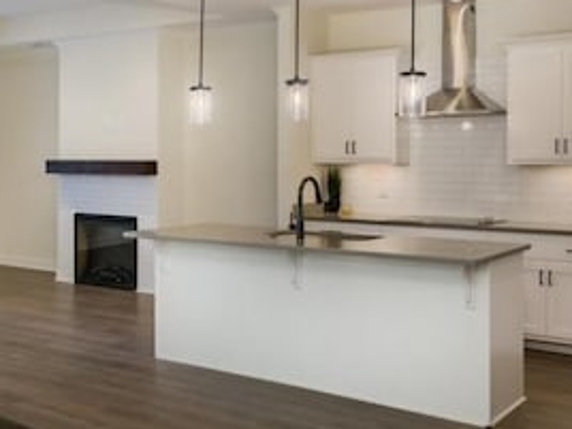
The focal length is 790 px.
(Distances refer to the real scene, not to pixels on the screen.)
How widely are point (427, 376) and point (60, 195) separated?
5.52 m

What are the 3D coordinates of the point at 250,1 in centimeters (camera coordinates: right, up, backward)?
(-31, 185, -679)

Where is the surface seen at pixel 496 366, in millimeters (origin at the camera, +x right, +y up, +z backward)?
(1102, -805, -4489)

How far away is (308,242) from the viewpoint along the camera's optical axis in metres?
4.99

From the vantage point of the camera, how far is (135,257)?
8.40 meters

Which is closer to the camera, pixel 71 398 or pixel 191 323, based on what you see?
pixel 71 398

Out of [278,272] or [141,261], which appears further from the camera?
[141,261]

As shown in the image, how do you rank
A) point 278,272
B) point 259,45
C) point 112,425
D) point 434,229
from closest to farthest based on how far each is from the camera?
point 112,425 → point 278,272 → point 434,229 → point 259,45

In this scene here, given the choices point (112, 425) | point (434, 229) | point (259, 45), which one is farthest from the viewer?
point (259, 45)

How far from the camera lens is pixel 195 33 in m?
8.33

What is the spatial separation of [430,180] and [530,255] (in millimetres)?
1221

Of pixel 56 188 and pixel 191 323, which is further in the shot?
pixel 56 188

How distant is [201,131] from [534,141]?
11.4ft

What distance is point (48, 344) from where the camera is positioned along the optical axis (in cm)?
577

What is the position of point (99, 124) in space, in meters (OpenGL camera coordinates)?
(-2.06, 0.99, -8.49)

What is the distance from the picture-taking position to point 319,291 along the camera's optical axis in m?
4.90

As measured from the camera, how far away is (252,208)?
26.8ft

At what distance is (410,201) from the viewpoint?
725 cm

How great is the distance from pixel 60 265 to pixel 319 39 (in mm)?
3871

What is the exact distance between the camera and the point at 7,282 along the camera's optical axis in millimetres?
8445

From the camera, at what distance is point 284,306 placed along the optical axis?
503 centimetres

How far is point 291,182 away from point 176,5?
6.24 feet

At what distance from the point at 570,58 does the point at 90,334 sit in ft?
13.8
